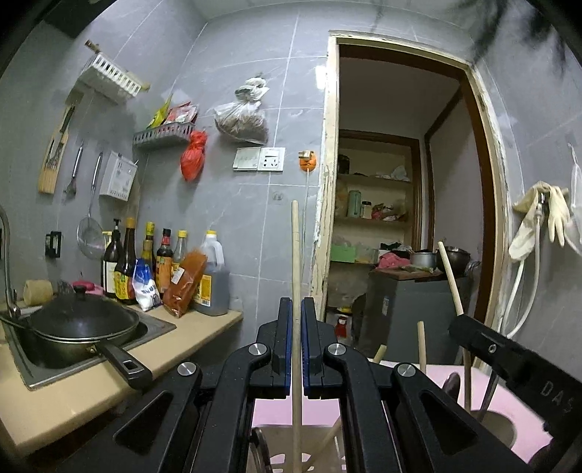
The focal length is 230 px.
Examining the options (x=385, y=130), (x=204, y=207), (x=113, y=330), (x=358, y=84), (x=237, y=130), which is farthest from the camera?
(x=385, y=130)

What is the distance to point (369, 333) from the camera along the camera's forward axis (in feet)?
4.075

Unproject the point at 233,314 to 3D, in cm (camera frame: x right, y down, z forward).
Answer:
(-17.9, 24.2, 66.4)

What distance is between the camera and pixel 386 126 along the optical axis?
183.3 centimetres

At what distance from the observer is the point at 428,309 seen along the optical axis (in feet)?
3.051

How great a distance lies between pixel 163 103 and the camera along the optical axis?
2.698 ft

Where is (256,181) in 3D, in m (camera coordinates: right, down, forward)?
(-0.112, -0.179, 0.721)

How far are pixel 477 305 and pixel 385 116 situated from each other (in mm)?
1765

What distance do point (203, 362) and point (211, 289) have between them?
1.085 feet

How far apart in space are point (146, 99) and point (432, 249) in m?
2.085

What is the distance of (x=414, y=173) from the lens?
1785 mm

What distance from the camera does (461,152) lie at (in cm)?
109.3

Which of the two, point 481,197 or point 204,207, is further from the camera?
point 481,197

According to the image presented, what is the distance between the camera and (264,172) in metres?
0.719

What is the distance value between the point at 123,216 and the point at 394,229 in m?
1.999

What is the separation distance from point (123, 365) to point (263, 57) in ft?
3.648

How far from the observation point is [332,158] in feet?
2.316

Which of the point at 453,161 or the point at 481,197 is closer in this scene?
the point at 481,197

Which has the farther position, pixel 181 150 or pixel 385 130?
pixel 385 130

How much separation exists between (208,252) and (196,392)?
2.061 ft

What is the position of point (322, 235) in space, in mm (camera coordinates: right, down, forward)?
(97, -5, 695)

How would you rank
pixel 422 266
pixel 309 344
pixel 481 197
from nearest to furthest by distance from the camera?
pixel 309 344
pixel 481 197
pixel 422 266

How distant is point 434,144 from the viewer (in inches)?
59.97
